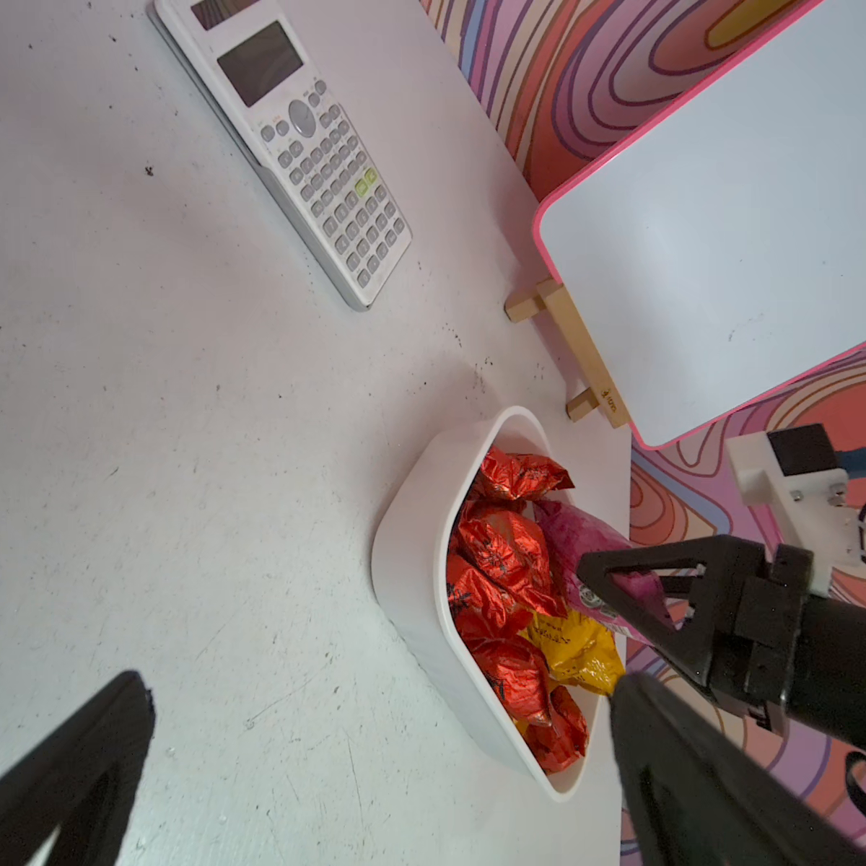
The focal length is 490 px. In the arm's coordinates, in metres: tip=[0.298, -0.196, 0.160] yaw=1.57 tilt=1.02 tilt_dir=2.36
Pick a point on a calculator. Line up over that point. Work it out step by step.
Calculator: at (307, 151)
Where the gripper would land: (101, 612)
Offset right in the image ≈ 0.078 m
Offset up in the image ≈ 0.223 m
Image right, in the arm's axes = (cos(yaw), sin(yaw)) = (cos(1.57), sin(1.57)) = (0.001, 1.000)
Image up, in the arm's axes = (-sin(yaw), cos(yaw)) = (-1.000, 0.001)
Move = offset right × image right + offset up × image up = 0.078 × (0.001, 1.000) + 0.223 × (-1.000, 0.001) = (-0.223, 0.078) m
Goal = tip + move = (0.298, -0.196) + (-0.223, 0.078) = (0.075, -0.118) m
Distance to move = √((-0.223)² + 0.078²) = 0.236 m
Lined up before moving (within 0.02 m)? 0.236 ≥ 0.02, so no
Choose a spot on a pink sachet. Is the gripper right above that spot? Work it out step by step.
Pink sachet: at (577, 537)
Where the gripper would land: (101, 612)
Offset right in the image ≈ 0.249 m
Offset up in the image ≈ 0.022 m
Image right, in the arm's axes = (cos(yaw), sin(yaw)) = (cos(1.57), sin(1.57)) = (0.001, 1.000)
Image up, in the arm's axes = (-sin(yaw), cos(yaw)) = (-1.000, 0.001)
Move = offset right × image right + offset up × image up = 0.249 × (0.001, 1.000) + 0.022 × (-1.000, 0.001) = (-0.022, 0.249) m
Goal = tip + move = (0.298, -0.196) + (-0.022, 0.249) = (0.276, 0.053) m
Distance to move = √((-0.022)² + 0.249²) = 0.250 m
Lined up (within 0.02 m)? 0.250 ≥ 0.02, so no
